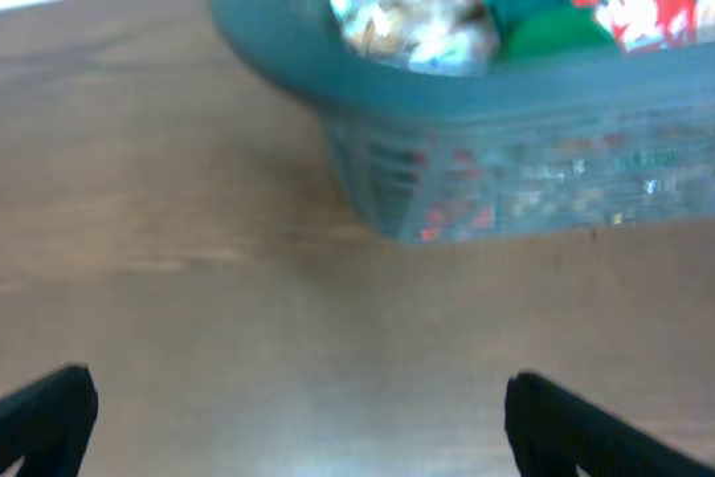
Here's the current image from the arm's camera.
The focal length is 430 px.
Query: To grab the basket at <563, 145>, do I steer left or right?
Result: right
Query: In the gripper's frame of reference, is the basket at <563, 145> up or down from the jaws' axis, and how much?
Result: up: 3.1 cm
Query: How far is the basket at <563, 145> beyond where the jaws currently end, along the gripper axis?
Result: 9.9 cm
